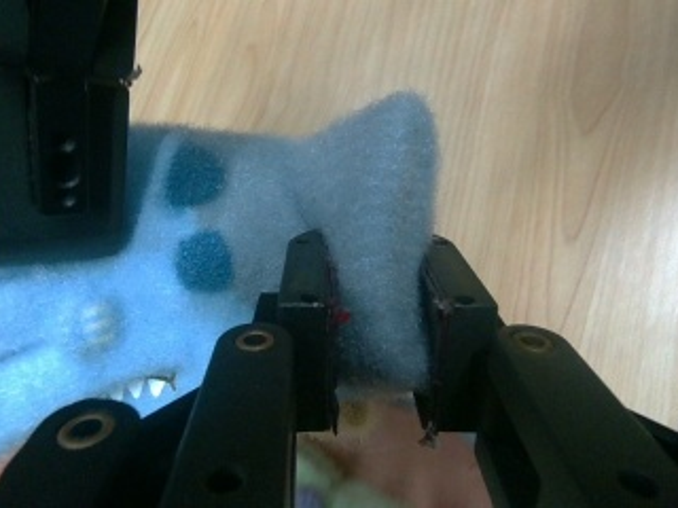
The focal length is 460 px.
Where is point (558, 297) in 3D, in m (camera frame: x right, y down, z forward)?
(0.101, 0.020, 0.216)

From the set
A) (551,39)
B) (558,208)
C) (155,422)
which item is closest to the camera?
(155,422)

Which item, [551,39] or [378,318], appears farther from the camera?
[551,39]

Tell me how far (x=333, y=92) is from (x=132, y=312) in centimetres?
21.8

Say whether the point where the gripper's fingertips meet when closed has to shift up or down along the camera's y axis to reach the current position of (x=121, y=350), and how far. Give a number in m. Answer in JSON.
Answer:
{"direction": "down", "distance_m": 0.018}

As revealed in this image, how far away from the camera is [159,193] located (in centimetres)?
11.6

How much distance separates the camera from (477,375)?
3.10 inches

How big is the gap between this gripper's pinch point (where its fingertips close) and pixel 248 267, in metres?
0.03

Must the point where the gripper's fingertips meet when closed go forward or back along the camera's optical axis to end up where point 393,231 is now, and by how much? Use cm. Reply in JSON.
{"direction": "back", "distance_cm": 2.2}

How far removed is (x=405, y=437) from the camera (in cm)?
21.3

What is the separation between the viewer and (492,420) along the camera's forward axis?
0.246 ft

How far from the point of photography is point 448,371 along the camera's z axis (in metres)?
0.08

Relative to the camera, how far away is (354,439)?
21.9cm

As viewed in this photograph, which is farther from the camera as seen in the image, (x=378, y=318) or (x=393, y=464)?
(x=393, y=464)

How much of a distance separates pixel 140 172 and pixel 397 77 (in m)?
0.21

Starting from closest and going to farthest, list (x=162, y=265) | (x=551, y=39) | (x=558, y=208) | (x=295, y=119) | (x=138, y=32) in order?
(x=162, y=265), (x=558, y=208), (x=551, y=39), (x=295, y=119), (x=138, y=32)

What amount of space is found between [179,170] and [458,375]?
0.276 feet

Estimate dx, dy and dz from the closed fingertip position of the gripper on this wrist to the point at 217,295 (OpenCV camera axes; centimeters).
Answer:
(-3.7, 0.4, 0.2)

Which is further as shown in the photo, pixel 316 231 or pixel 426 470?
pixel 426 470

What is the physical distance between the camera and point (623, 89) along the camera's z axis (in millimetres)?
236

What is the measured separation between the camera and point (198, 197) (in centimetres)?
11.6

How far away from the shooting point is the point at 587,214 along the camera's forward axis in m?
0.22

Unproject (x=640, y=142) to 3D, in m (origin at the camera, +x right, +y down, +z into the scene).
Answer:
(0.146, -0.054, 0.226)

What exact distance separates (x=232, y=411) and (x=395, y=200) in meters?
0.05

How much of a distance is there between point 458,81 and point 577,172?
85 millimetres

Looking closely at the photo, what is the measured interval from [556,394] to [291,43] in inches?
12.21

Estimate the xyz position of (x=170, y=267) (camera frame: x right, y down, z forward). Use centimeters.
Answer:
(-4.3, 0.4, 11.6)
